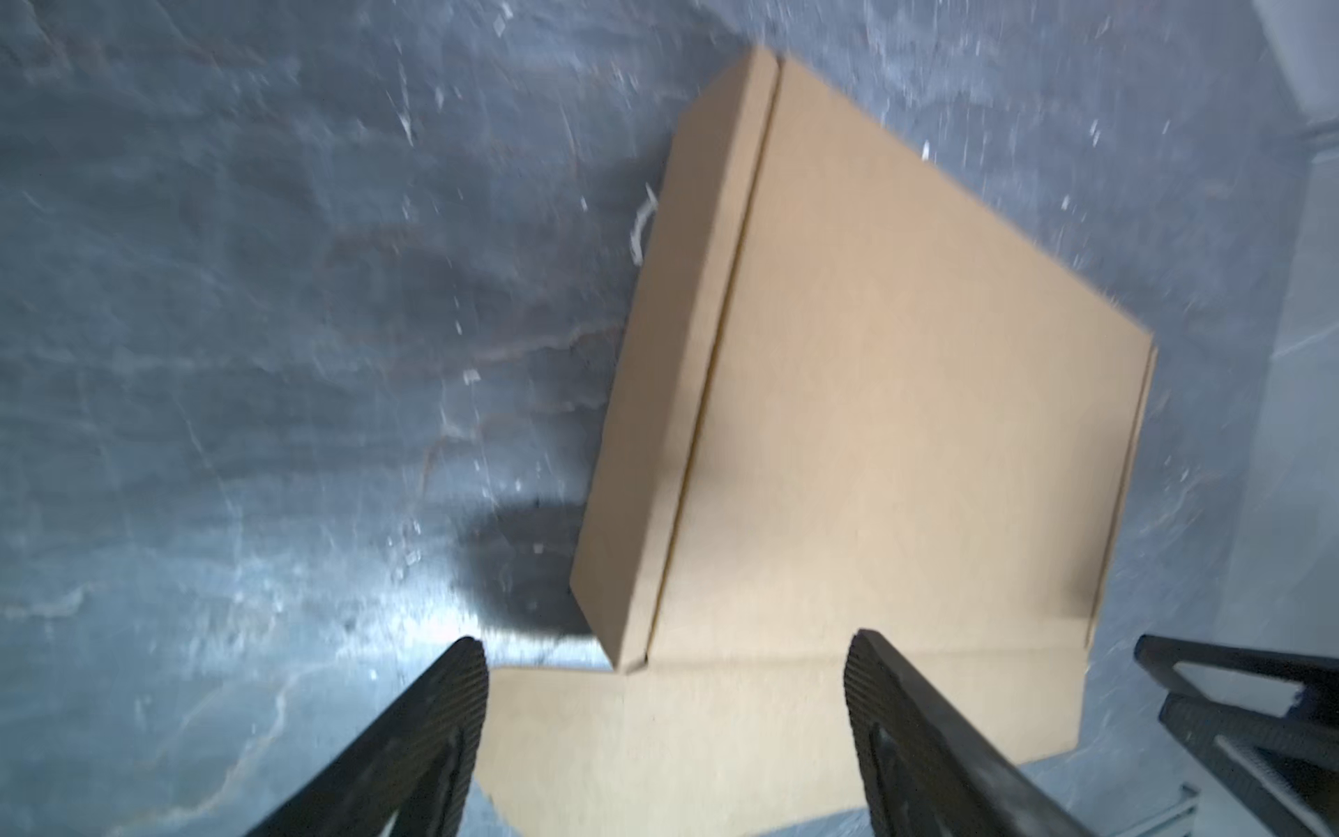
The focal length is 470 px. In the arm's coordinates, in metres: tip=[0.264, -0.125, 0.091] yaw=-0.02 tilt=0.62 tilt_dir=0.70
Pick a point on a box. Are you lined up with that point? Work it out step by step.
Box: pixel (883, 378)
Going straight down, the gripper lands at: (561, 537)
Gap right in the picture ≈ 0.098 m
Gap up in the picture ≈ 0.053 m
Picture right, in the arm's axes = (cos(yaw), sin(yaw)) = (cos(-0.02), sin(-0.02)) = (1.000, -0.020)
Picture up, in the arm's axes = (-sin(yaw), cos(yaw)) = (0.020, 1.000)
Move = gap right × picture right + gap up × picture up = 0.098 × (1.000, -0.020) + 0.053 × (0.020, 1.000) = (0.099, 0.051) m
Goal = tip + move = (0.264, -0.125) + (0.099, 0.051) = (0.363, -0.074) m
Length of the move = √(0.099² + 0.051²) = 0.111 m
Lined up (within 0.02 m)? 0.111 ≥ 0.02, so no
